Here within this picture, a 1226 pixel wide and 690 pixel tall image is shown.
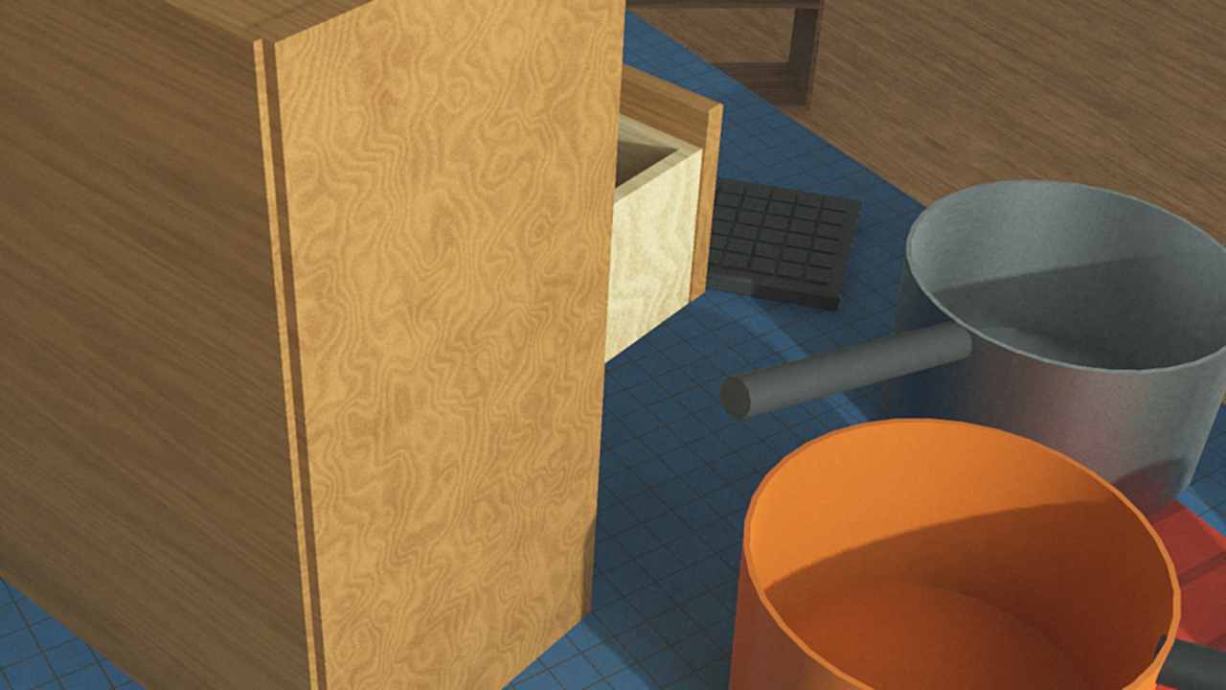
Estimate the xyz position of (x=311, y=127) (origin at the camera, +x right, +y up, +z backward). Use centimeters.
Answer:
(-10.1, 7.3, -55.3)

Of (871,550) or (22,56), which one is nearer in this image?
(22,56)

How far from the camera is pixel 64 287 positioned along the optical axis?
2.243 ft

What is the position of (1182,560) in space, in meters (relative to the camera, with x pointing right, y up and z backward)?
(0.323, -0.122, -0.934)

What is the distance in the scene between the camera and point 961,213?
1.033 meters

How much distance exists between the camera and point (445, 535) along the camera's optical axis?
2.397 ft

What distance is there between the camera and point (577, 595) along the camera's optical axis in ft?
2.824

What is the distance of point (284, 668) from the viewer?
0.714 meters

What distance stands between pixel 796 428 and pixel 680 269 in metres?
0.205

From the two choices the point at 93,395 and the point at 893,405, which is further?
the point at 893,405

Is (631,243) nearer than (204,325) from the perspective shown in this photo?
No

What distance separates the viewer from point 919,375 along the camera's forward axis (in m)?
0.960

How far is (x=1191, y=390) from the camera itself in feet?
2.965

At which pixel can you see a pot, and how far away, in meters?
(1052,305), 1.088 meters

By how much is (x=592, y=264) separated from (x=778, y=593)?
233mm

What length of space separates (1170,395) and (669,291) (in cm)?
28.5

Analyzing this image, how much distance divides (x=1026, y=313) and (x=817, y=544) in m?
0.308

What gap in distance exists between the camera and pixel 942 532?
87.9 centimetres
